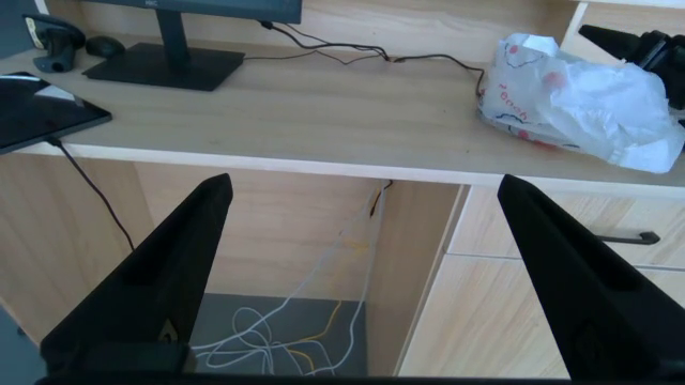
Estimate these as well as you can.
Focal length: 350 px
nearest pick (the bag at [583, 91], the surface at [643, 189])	The bag at [583, 91]
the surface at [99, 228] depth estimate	91cm
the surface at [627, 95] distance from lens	40cm
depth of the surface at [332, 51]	80cm
